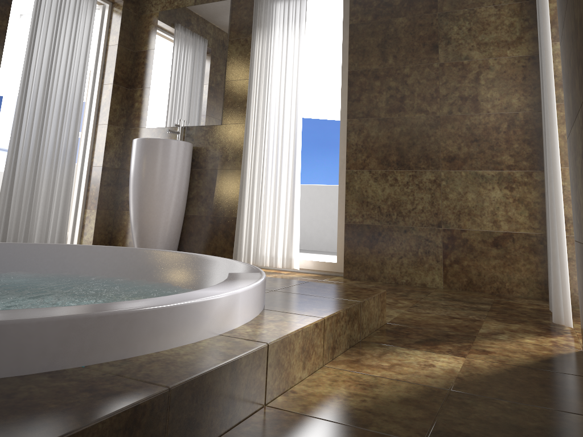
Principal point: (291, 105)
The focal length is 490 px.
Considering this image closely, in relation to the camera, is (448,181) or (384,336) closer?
(384,336)

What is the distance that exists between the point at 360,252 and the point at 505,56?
1564 mm

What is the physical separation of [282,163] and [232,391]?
8.65ft

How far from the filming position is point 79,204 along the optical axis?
4084 mm

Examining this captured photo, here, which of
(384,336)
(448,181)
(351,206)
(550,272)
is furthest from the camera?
(351,206)

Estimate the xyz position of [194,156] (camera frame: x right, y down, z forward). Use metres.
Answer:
(-0.78, 0.41, 3.97)

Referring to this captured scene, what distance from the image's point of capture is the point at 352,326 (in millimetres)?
1575

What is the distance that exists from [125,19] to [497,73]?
315 cm

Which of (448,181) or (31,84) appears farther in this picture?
(31,84)

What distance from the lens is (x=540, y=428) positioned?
1.00 meters

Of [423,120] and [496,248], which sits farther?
[423,120]

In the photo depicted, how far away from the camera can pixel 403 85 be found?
3.35m

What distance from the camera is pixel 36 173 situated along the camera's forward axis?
3483mm

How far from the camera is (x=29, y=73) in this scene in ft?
11.4

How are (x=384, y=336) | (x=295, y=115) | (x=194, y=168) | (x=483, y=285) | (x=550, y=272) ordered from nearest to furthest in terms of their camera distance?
1. (x=384, y=336)
2. (x=550, y=272)
3. (x=483, y=285)
4. (x=295, y=115)
5. (x=194, y=168)

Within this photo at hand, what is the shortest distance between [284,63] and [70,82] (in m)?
1.67

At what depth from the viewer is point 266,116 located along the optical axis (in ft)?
12.2

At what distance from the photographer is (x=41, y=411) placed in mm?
674

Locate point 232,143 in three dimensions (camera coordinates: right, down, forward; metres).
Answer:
(-0.46, 0.29, 3.84)

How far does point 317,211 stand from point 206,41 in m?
2.91

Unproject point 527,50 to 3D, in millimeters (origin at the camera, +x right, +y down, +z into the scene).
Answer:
(1466, -338, 3056)

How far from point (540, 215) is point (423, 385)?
195 centimetres

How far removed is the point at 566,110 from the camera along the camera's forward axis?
1.76 metres
